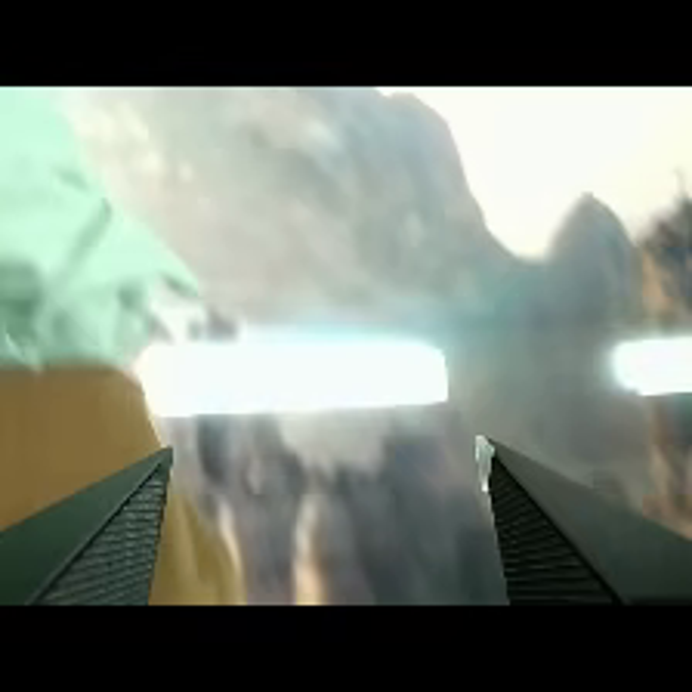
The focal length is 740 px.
Please determine how far apart point 233,196 and point 319,183 are.
1) 4.7 cm
2) 1.7 cm
3) 2.8 cm
4) 7.8 cm
Answer: 1)
Please determine how far apart point 344,156 and point 276,193 are.
1) 7.8 cm
2) 4.5 cm
Answer: 2)
Please determine how far apart point 183,288 and point 347,165 are.
1) 11.1 cm
2) 30.6 cm
3) 18.4 cm
4) 6.7 cm
Answer: 1)
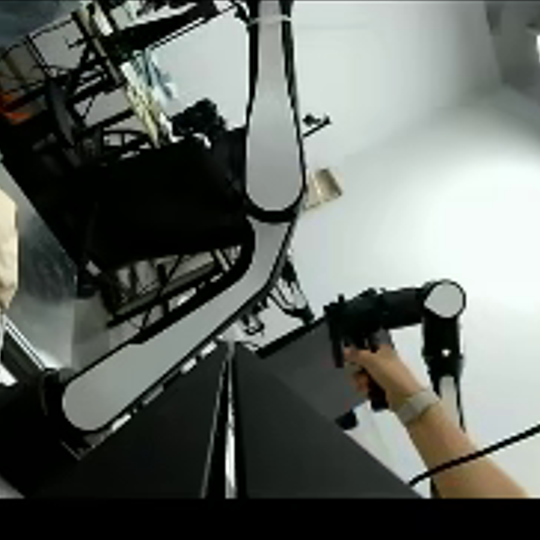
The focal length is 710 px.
Please determine how far apart point 114,330 and point 16,345 are.
1) 838.9 cm
2) 488.8 cm
3) 284.8 cm
Answer: 3)
Please determine how far apart point 390,164 and point 467,176 are.
1) 60.0 cm
2) 124.9 cm
Answer: 1)
Please determine how far apart point 209,241 and point 393,57 are.
1) 356.4 cm
2) 734.0 cm
3) 173.0 cm
4) 84.0 cm
Answer: 1)
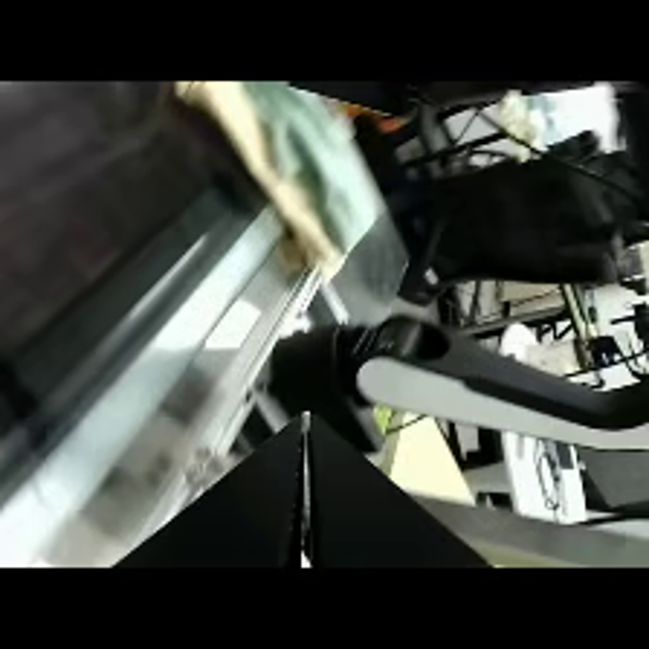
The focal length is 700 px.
Please determine how far apart point 192,239 and point 520,201 are.
1) 61.9 cm
2) 265.7 cm
3) 128.2 cm
Answer: 3)
Please determine how far apart point 320,346 and point 453,320 are.
1) 565.7 cm
2) 1044.2 cm
3) 166.0 cm
4) 306.4 cm
Answer: 4)
Please determine how far apart point 215,117 and point 126,346 are.
1) 63.8 cm
2) 31.5 cm
Answer: 2)
